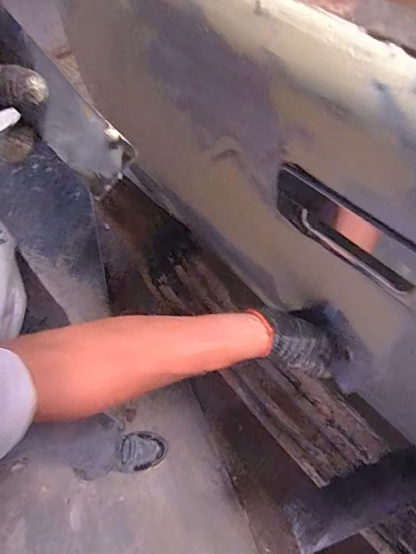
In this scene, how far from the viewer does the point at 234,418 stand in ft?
4.129

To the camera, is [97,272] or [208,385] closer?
[208,385]

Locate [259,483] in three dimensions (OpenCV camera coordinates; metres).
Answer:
(0.151, 0.602, 1.127)

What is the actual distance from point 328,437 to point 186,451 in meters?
0.555

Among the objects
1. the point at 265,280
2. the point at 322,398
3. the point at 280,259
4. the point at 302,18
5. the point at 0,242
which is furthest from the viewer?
the point at 322,398

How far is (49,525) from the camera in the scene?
110.3 cm

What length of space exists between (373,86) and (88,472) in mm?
1137

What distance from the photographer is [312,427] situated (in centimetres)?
80.7

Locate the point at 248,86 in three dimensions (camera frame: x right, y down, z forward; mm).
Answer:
(38, -177, 360)

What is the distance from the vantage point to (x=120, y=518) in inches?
44.48

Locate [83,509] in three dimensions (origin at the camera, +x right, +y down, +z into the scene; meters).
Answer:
(-0.359, 0.671, 1.133)

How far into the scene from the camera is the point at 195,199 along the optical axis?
62.8 cm

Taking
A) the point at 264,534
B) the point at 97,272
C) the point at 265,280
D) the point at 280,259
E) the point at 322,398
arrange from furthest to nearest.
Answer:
the point at 97,272 > the point at 264,534 > the point at 322,398 > the point at 265,280 > the point at 280,259

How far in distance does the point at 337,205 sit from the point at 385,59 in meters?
0.128

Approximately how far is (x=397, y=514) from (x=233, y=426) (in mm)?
610

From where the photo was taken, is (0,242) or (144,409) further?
(144,409)

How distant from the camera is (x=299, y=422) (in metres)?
0.816

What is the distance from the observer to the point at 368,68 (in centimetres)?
26.6

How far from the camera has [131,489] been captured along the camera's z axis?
45.87 inches

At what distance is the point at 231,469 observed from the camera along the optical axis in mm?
1161

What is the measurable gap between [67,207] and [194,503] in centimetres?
116.2

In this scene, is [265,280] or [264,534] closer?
[265,280]

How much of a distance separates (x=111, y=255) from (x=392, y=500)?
1.227 metres
